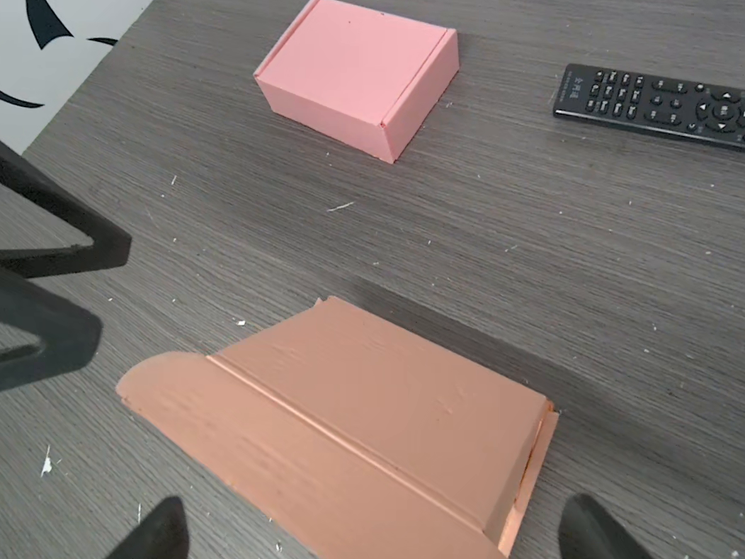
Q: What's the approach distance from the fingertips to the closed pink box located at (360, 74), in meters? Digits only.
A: 0.350
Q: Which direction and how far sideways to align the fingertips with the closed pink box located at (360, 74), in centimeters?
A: left: 1.0
